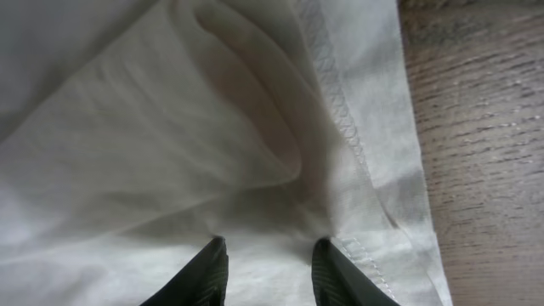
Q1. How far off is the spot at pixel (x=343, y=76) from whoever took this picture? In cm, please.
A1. 6.3 centimetres.

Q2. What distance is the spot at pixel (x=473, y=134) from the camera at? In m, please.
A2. 0.064 metres.

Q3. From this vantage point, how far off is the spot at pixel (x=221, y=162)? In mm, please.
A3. 83 millimetres.

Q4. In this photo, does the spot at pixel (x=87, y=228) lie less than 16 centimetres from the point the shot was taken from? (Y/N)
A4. Y.

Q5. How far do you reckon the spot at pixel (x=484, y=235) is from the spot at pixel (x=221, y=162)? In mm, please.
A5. 81 millimetres.

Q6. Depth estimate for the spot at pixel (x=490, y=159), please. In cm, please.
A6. 6.7 centimetres.

